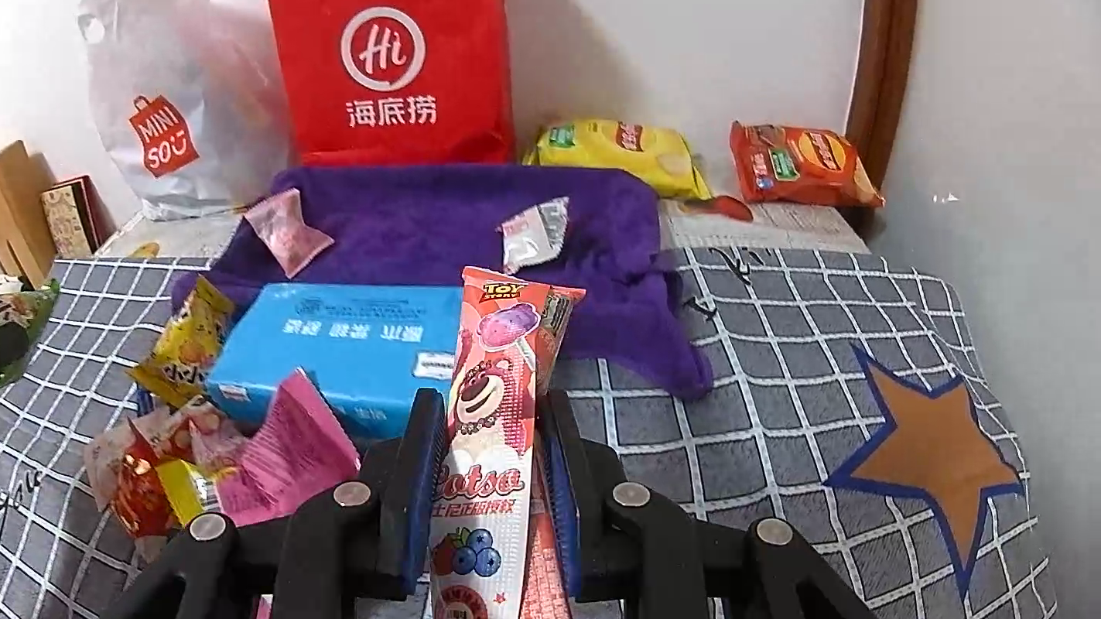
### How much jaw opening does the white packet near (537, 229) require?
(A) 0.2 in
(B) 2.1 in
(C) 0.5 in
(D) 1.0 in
(B) 2.1 in

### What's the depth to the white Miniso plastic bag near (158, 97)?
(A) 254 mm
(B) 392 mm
(B) 392 mm

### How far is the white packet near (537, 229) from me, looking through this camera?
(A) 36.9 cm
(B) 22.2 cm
(A) 36.9 cm

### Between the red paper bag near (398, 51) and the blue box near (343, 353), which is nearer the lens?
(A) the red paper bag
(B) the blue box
(B) the blue box

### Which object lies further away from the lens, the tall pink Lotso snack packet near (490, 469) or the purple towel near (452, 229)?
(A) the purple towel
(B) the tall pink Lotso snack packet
(A) the purple towel

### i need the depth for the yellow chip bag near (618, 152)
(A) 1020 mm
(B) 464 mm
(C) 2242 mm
(B) 464 mm

